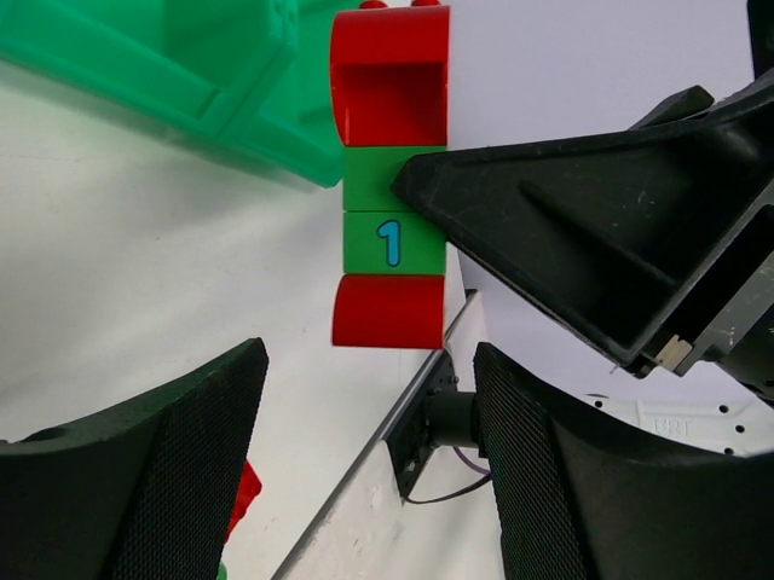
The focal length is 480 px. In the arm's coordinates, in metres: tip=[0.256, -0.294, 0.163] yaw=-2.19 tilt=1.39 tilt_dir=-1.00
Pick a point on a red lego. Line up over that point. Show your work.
Red lego: pixel (388, 53)
Where the gripper would land: (366, 349)
Gap right in the image ≈ -0.043 m (measured parallel to the ground, though from here the point appears right of the landing spot)
Gap up in the image ≈ 0.067 m
Image right, in the arm's axes = (cos(yaw), sin(yaw)) = (cos(-2.19), sin(-2.19)) = (-0.580, -0.814)
Image up, in the arm's axes = (-sin(yaw), cos(yaw)) = (0.814, -0.580)
Move = gap right × image right + gap up × image up = -0.043 × (-0.580, -0.814) + 0.067 × (0.814, -0.580) = (0.079, -0.004) m
Goal = tip + move = (0.256, -0.294) + (0.079, -0.004) = (0.335, -0.298) m
Length of the move = √(0.079² + (-0.004)²) = 0.079 m
Lined up to begin with (within 0.02 m)? 0.079 ≥ 0.02, so no
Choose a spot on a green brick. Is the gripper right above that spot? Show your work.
Green brick: pixel (385, 242)
Where the gripper would land: (366, 349)
Gap right in the image ≈ -0.019 m (measured parallel to the ground, though from here the point appears right of the landing spot)
Gap up in the image ≈ 0.027 m
Image right, in the arm's axes = (cos(yaw), sin(yaw)) = (cos(-2.19), sin(-2.19)) = (-0.580, -0.814)
Image up, in the arm's axes = (-sin(yaw), cos(yaw)) = (0.814, -0.580)
Move = gap right × image right + gap up × image up = -0.019 × (-0.580, -0.814) + 0.027 × (0.814, -0.580) = (0.033, 0.000) m
Goal = tip + move = (0.256, -0.294) + (0.033, 0.000) = (0.289, -0.294) m
Length of the move = √(0.033² + 0.000²) = 0.033 m
Lined up (within 0.02 m)? 0.033 ≥ 0.02, so no
